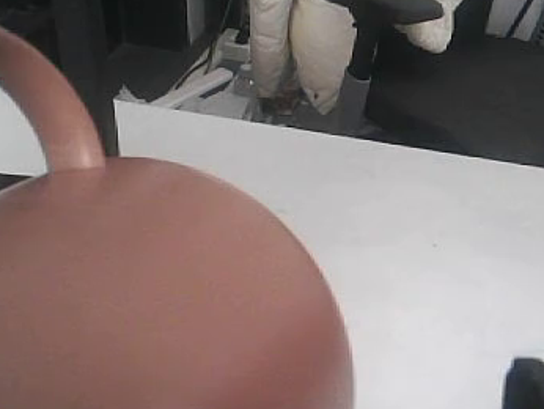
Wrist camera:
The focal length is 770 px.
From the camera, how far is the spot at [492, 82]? About 141.4 centimeters.
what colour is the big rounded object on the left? reddish brown
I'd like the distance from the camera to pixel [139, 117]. About 67.2 centimeters.
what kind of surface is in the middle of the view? it's a plain white tabletop.
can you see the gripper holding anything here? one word no
